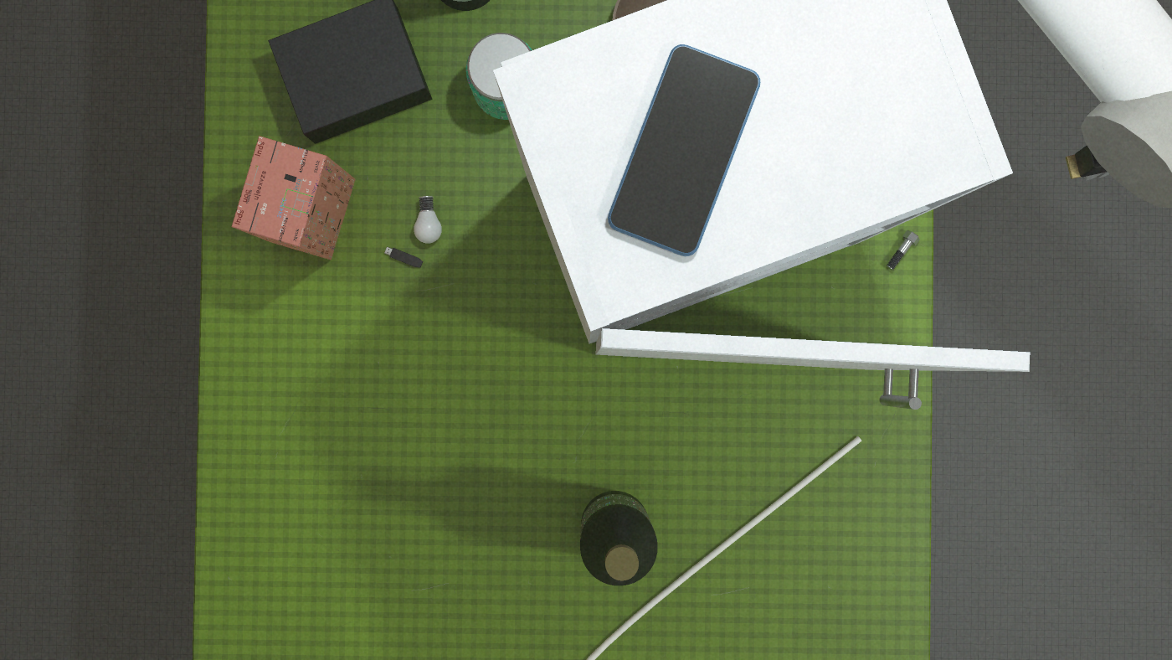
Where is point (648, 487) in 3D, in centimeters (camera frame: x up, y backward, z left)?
(-17.6, -152.5, -6.9)

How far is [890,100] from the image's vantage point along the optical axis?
0.985 metres

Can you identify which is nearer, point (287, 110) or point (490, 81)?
point (490, 81)

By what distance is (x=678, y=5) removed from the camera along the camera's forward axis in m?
0.987

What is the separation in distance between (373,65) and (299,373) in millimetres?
349

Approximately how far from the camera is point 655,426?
1.527 metres

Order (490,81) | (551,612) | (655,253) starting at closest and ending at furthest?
(655,253), (490,81), (551,612)

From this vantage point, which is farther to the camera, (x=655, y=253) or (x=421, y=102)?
(x=421, y=102)

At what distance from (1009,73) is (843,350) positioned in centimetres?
141.7

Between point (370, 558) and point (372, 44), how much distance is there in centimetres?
56.3

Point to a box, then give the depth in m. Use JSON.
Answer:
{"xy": [294, 198], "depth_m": 1.361}

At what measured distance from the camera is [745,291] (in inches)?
60.26

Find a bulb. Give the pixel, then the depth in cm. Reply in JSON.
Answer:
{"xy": [427, 222], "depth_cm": 150.3}

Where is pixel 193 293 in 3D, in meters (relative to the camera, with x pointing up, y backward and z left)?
(0.059, -2.222, 0.637)

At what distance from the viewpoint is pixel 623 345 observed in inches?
38.60

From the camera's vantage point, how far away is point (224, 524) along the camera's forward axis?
1.524 metres

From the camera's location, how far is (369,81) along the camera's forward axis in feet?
4.830

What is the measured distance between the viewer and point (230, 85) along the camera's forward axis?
153.7 centimetres

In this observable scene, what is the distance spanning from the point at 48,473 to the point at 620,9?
129.1 cm
